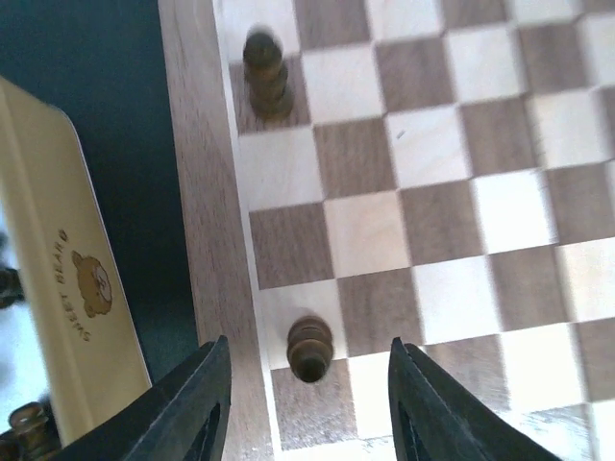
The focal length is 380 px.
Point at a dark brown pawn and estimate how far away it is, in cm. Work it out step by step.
Position in the image: (265, 67)
Endpoints: (246, 80), (287, 71)
Span in the image = √((287 - 246)² + (80 - 71)²) = 42 px
Actual span ≈ 1.4 cm
Distance from the camera = focal length · actual span / span in the image = 380 · 1.4 / 42 = 12.7 cm
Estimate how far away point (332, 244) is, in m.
0.147
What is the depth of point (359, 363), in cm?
14.3
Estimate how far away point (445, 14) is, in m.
0.155
